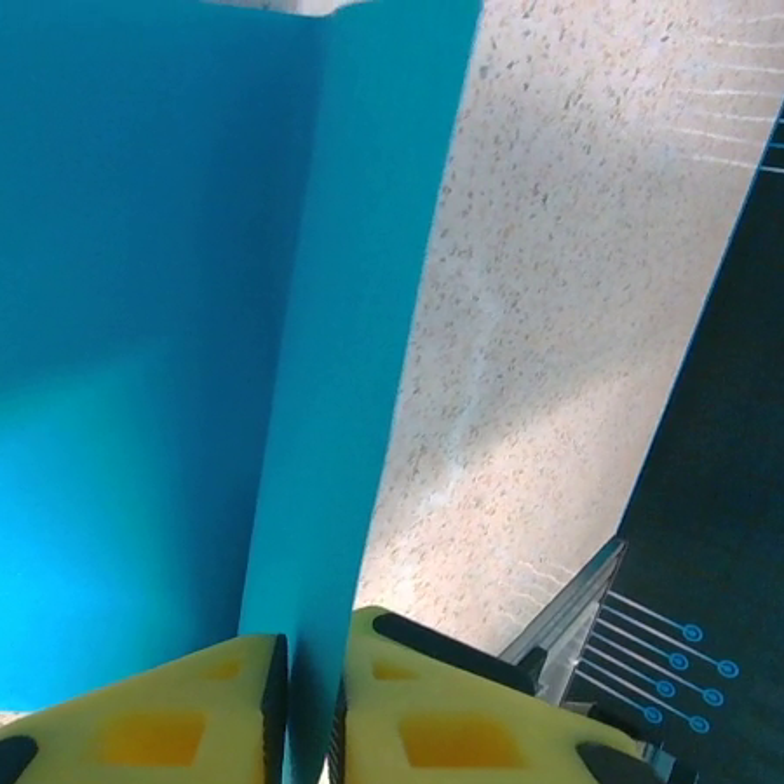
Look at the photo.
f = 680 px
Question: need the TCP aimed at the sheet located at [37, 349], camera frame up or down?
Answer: Up

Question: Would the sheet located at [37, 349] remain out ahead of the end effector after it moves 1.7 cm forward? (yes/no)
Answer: Yes

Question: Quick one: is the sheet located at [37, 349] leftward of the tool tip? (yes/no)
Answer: Yes

